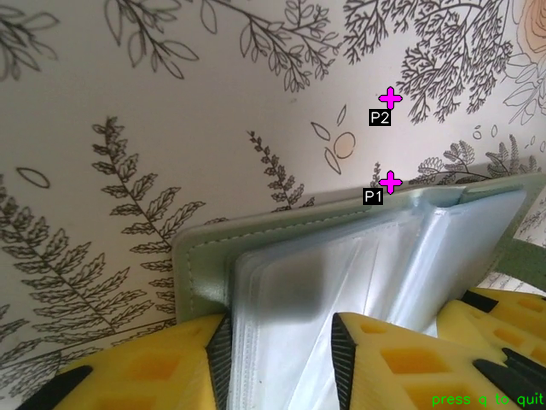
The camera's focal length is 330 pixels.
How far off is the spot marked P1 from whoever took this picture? 10.5 cm.
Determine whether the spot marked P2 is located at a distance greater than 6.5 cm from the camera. Yes.
